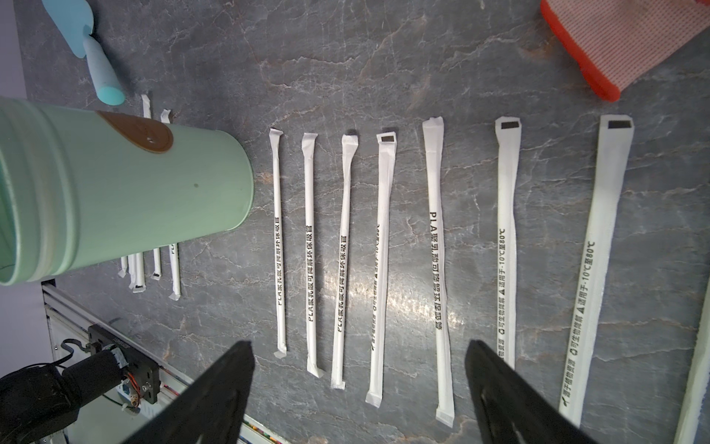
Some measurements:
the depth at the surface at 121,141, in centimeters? Around 16.9 centimeters.
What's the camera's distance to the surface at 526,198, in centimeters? Estimated at 16.9 centimeters.
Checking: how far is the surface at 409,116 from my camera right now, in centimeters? Maybe 19.2 centimeters.
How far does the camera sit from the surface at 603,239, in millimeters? Its depth is about 153 millimeters.
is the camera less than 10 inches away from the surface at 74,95 No.
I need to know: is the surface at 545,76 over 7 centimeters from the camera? Yes.
